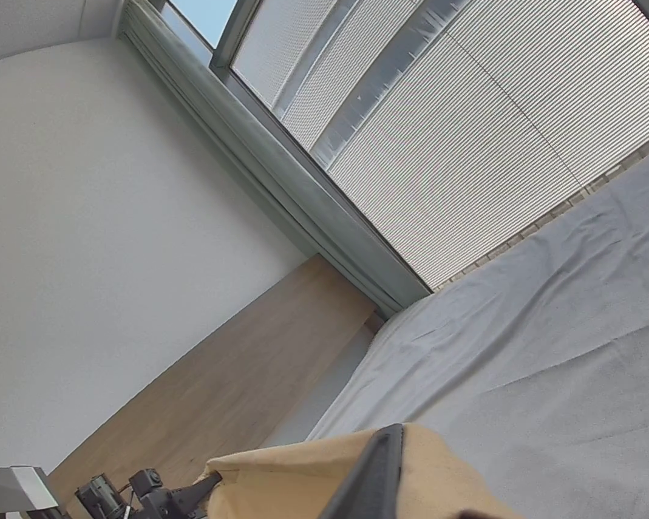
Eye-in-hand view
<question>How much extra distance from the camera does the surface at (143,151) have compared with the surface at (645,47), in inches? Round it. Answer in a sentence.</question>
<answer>The depth gap between the surface at (645,47) and the farther surface at (143,151) is 36 in.</answer>
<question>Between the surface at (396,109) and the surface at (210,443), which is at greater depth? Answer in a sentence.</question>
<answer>Of the pair the surface at (396,109) and the surface at (210,443), the one farther out is the surface at (396,109).</answer>
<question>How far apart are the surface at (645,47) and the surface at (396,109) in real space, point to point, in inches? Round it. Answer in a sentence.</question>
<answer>Measured point to point, the surface at (645,47) and the surface at (396,109) are 37 in apart.</answer>
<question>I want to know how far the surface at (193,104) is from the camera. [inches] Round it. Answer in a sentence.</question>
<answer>In camera coordinates, the surface at (193,104) has a depth of 61 in.</answer>
